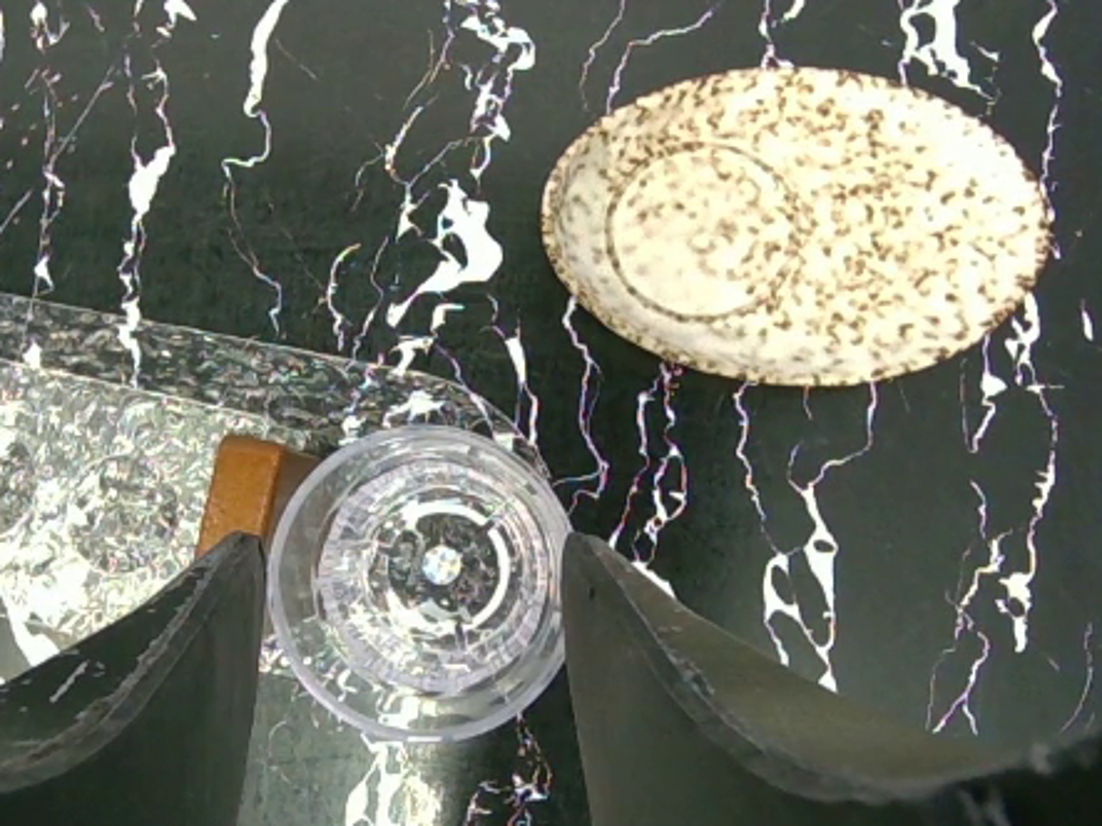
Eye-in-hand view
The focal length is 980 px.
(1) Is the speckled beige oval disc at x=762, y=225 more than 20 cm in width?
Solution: no
